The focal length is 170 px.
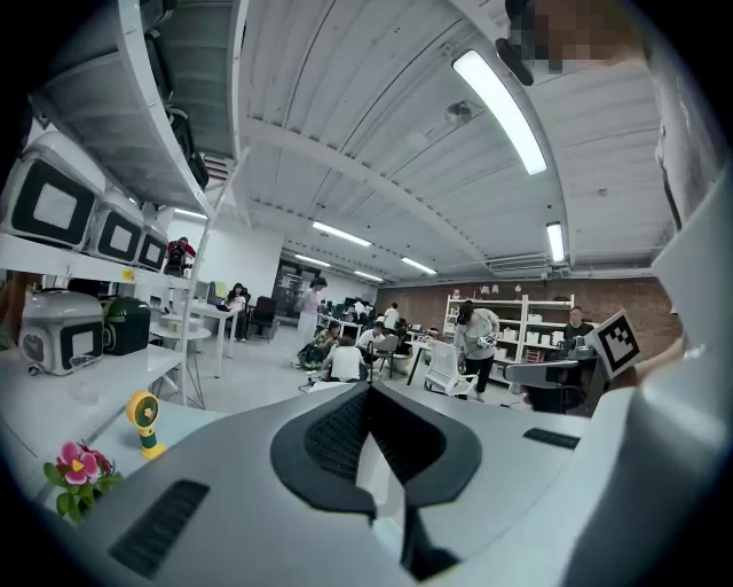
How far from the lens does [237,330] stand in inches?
120.46

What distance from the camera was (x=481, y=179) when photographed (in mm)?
1727

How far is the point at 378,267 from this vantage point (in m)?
5.537

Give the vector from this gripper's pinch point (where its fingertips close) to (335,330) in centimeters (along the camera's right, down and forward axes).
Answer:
(-64.8, 65.7, 319.8)

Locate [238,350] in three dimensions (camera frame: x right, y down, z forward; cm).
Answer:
(-223.6, 96.9, 252.3)

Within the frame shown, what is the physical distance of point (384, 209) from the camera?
2909 mm

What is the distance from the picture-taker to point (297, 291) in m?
4.949

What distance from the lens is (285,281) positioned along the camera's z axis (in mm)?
4773

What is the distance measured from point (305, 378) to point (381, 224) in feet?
10.287

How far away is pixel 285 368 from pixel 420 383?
2.239 meters

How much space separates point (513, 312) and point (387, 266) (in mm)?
3698

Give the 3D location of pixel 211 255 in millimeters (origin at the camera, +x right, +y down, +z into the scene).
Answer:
(-3734, -943, 3252)

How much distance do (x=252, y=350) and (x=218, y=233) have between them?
2.985 m

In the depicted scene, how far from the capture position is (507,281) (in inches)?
137.35

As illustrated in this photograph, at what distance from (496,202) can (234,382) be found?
13.657 feet

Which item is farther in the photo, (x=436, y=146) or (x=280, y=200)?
(x=280, y=200)

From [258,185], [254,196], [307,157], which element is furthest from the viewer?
[254,196]

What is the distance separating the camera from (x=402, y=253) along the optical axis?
15.629 ft

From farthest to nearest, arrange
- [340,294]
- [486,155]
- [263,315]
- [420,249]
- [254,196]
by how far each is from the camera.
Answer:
[340,294] → [420,249] → [263,315] → [254,196] → [486,155]

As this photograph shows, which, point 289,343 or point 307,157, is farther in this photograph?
point 289,343

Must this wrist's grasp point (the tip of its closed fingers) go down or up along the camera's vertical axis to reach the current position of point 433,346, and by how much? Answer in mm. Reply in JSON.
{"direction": "down", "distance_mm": 621}

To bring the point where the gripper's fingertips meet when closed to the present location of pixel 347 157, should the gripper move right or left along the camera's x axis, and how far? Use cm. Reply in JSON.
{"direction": "left", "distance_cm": 26.4}

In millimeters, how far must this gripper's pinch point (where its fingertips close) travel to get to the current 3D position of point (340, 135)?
2408

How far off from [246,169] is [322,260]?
3.116 metres

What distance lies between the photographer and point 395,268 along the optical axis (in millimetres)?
5511

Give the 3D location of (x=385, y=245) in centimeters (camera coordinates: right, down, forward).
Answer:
(47.1, -129.7, 449.9)

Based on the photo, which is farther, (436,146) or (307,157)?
(307,157)
